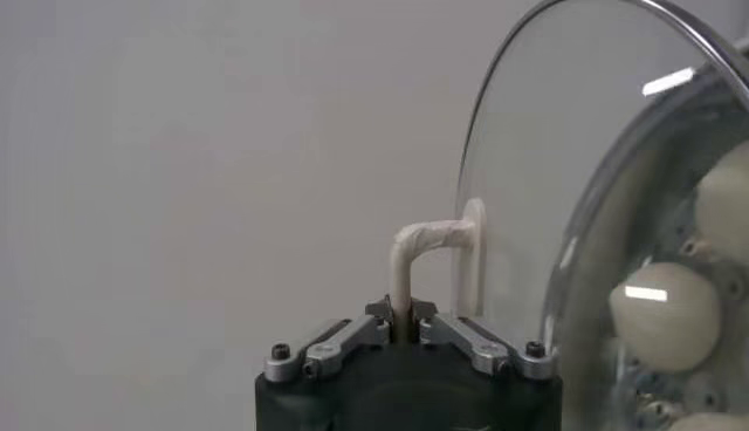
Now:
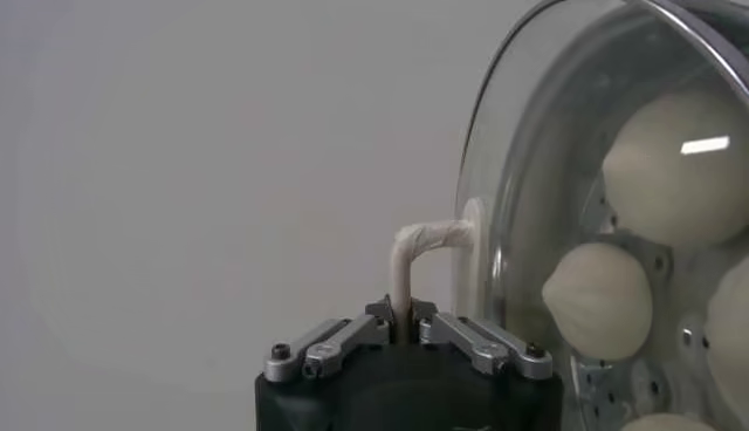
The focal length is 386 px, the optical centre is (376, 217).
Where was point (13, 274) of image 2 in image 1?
[120, 197]
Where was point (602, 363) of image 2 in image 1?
[654, 373]
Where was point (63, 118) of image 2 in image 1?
[192, 73]
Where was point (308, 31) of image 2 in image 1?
[418, 37]
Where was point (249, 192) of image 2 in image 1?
[335, 169]
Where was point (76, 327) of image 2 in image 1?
[159, 255]
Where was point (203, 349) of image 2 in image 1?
[261, 300]
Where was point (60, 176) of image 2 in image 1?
[178, 121]
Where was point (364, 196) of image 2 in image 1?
[437, 194]
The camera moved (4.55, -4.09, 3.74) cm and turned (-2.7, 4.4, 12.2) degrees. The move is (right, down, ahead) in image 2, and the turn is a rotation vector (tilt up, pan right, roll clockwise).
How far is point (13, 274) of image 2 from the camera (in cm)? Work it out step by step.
Same point in image 1: (120, 197)
Lens distortion: small
Without the rotation = (120, 197) rotated by (2.7, -4.4, -12.2) degrees = (75, 238)
Disparity in x = 75 - 13 = 62 px
Pixels from centre = 75 - 376 = -301 px
Depth = (focal length * move right - pixels from centre * move ahead) / disparity = (386 * 4.55 - (-301) * 3.74) / 62 = (1756.3 - (-1125.74)) / 62 = 2882.04 / 62 = 46.5 cm
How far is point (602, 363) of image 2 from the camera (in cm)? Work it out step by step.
Same point in image 1: (654, 373)
Lens distortion: small
Without the rotation = (654, 373) rotated by (2.7, -4.4, -12.2) degrees = (631, 290)
Disparity in y = 290 - 363 = -73 px
Pixels from centre = 290 - 217 = 73 px
Depth = (focal length * move down - pixels from centre * move ahead) / disparity = (386 * (-4.09) - 73 * 3.74) / (-73) = (-1578.74 - 273.02) / (-73) = -1851.76 / (-73) = 25.4 cm
